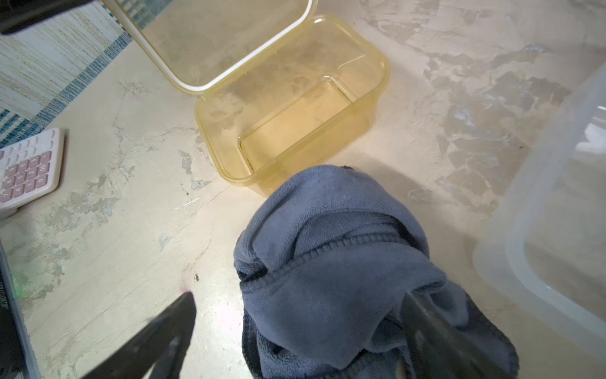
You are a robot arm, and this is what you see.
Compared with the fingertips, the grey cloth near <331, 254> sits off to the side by 2 centimeters to the right.
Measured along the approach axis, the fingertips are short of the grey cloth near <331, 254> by 4 centimeters.
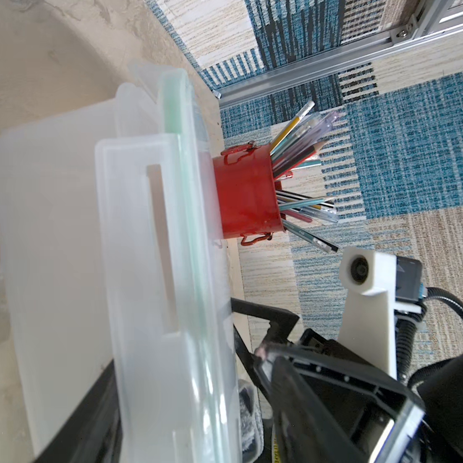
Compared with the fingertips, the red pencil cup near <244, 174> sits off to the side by 4 centimeters to the right.
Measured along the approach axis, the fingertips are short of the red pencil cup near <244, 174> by 20 centimeters.
